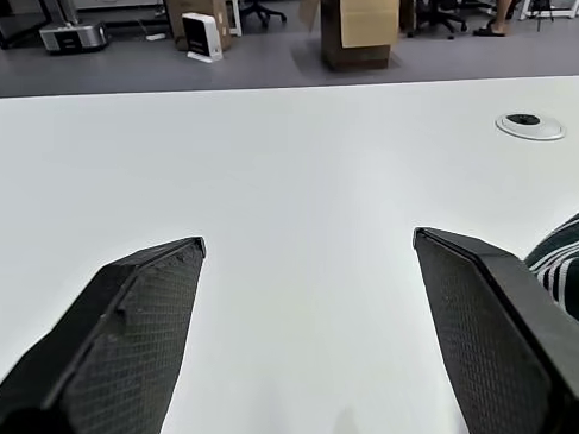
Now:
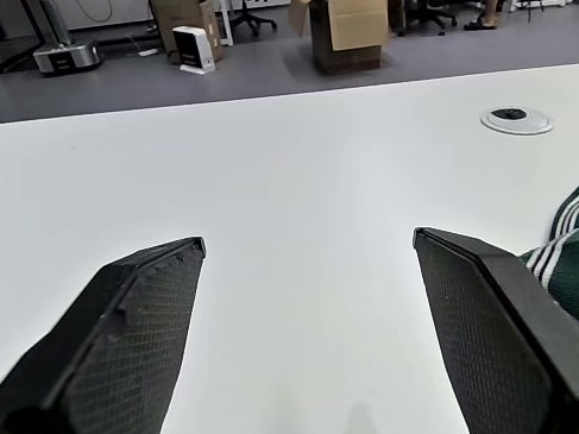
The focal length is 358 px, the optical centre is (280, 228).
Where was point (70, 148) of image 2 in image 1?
[89, 126]
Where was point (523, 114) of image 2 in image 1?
[537, 120]
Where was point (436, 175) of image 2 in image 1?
[452, 173]
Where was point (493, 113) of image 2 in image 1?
[508, 117]
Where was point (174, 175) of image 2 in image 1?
[193, 158]
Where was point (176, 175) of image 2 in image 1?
[195, 159]
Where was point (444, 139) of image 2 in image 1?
[459, 140]
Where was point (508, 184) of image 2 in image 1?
[521, 186]
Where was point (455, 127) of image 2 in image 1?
[471, 129]
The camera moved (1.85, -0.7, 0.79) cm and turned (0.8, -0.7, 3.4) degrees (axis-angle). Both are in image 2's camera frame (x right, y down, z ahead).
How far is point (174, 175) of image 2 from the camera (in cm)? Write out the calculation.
In image 1: (193, 158)
Lens distortion: small
Without the rotation = (193, 158) rotated by (-0.8, 0.7, -3.4) degrees = (194, 168)
Parallax in x = 194 − 174 = 20 px
Pixels from centre = 194 − 280 = -86 px
Depth = (focal length × move right − pixels from centre × move ahead) ÷ parallax = (358 × 1.85 − (-86) × 0.79) ÷ 20 = (662.3 − (-67.94)) ÷ 20 = 730.24 ÷ 20 = 36.5 cm
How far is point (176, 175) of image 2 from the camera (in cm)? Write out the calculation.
In image 1: (195, 159)
Lens distortion: small
Without the rotation = (195, 159) rotated by (-0.8, 0.7, -3.4) degrees = (196, 169)
Parallax in x = 196 − 176 = 20 px
Pixels from centre = 196 − 280 = -84 px
Depth = (focal length × move right − pixels from centre × move ahead) ÷ parallax = (358 × 1.85 − (-84) × 0.79) ÷ 20 = (662.3 − (-66.36)) ÷ 20 = 728.66 ÷ 20 = 36.4 cm
